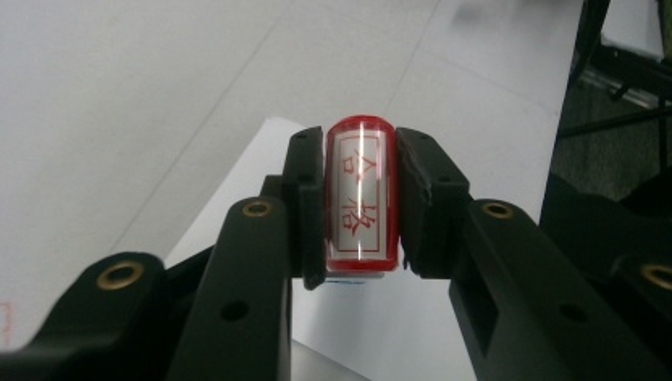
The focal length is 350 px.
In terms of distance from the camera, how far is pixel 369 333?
16.7 cm

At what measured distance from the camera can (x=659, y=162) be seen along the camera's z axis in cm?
104.7

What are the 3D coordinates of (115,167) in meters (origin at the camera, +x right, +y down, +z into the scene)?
(-0.117, -0.012, 0.184)

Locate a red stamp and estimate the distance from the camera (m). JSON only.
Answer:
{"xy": [361, 194], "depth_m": 0.102}

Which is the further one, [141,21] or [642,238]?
[642,238]

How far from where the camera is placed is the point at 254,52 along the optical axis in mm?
221

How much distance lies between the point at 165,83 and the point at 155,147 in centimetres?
4.3

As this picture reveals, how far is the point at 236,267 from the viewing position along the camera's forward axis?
63 mm

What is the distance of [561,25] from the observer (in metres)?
0.273

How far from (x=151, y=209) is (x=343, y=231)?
124 millimetres

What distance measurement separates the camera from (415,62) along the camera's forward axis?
237 millimetres

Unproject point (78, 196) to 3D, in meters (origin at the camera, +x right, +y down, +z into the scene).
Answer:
(-0.131, 0.003, 0.177)

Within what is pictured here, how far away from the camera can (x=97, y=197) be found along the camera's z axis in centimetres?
17.7

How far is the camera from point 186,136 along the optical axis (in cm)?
19.5

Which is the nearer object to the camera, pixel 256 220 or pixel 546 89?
pixel 256 220

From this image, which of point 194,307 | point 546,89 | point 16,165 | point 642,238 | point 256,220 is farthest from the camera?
point 642,238

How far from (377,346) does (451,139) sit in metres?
0.129

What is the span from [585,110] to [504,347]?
1266 millimetres
